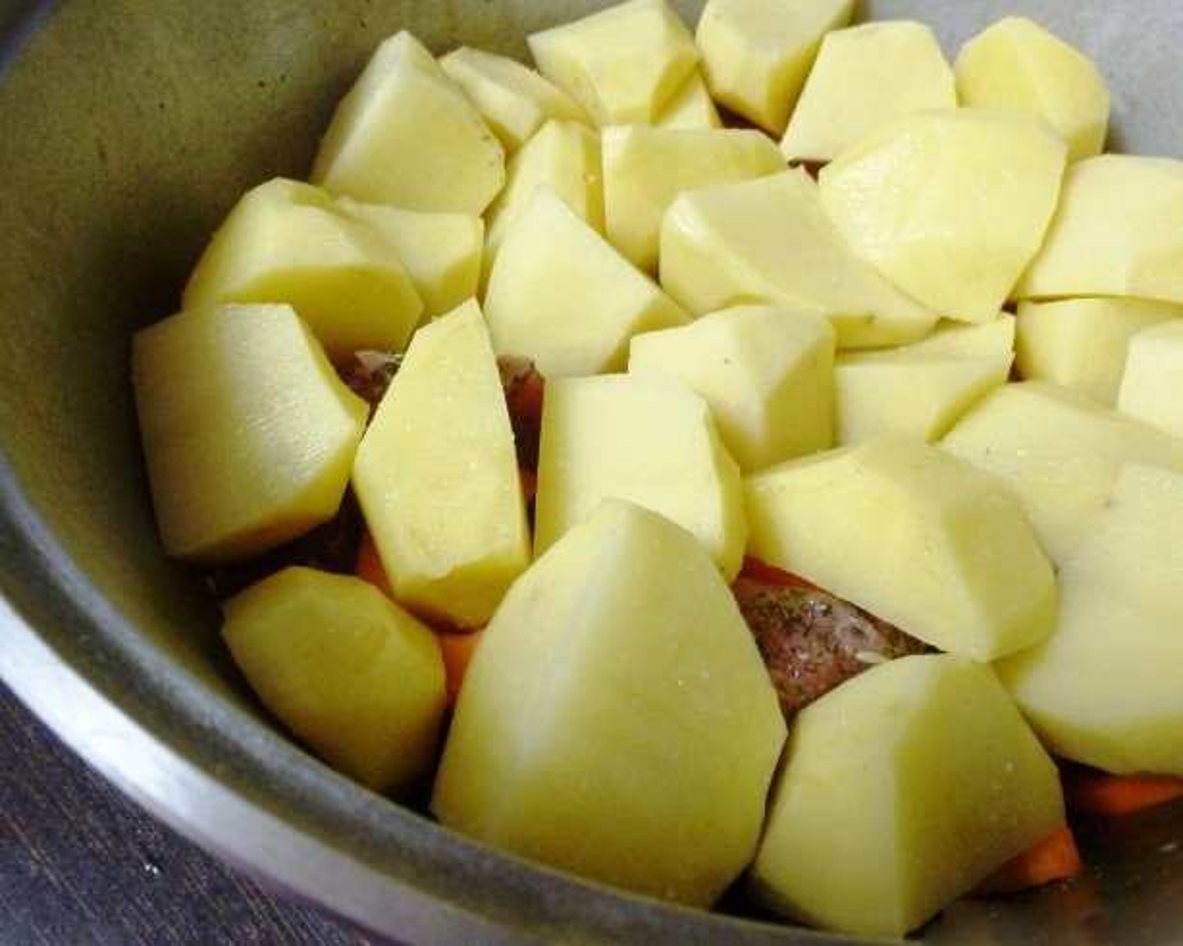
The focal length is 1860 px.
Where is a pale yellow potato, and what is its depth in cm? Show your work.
Location: (617, 717)
Endpoints: (613, 501), (621, 887)
Span in pixels = sqrt((621 - 613)**2 + (887 - 501)**2) = 386 px
Actual span ~ 5.6 cm
Distance = focal length * actual span / span in pixels = 1860 * 5.6 / 386 = 27.0 cm
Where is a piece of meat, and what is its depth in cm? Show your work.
Location: (814, 638)
Endpoints: (740, 611), (923, 652)
Span in pixels = sqrt((923 - 740)**2 + (652 - 611)**2) = 188 px
Actual span ~ 3.1 cm
Distance = focal length * actual span / span in pixels = 1860 * 3.1 / 188 = 30.7 cm
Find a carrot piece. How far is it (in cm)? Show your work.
Location: (1035, 866)
Endpoints: (975, 893), (1076, 846)
Span in pixels = sqrt((1076 - 975)**2 + (893 - 846)**2) = 111 px
Actual span ~ 1.8 cm
Distance = focal length * actual span / span in pixels = 1860 * 1.8 / 111 = 30.2 cm
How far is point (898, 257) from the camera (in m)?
0.355
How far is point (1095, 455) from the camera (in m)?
0.323
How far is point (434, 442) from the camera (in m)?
0.307
